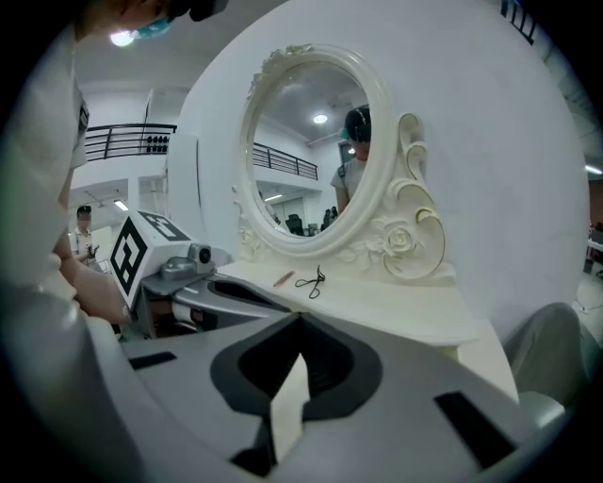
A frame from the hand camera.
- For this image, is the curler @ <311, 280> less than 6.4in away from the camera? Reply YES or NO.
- NO
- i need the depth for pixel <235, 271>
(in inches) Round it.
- About 19in from the camera.
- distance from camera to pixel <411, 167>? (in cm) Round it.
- Roughly 20cm from the viewpoint.
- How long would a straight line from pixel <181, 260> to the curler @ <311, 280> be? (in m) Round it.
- Just about 0.26m.
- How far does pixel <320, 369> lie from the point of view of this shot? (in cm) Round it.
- It's about 7cm away.
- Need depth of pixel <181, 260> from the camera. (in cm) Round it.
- That's 12cm.
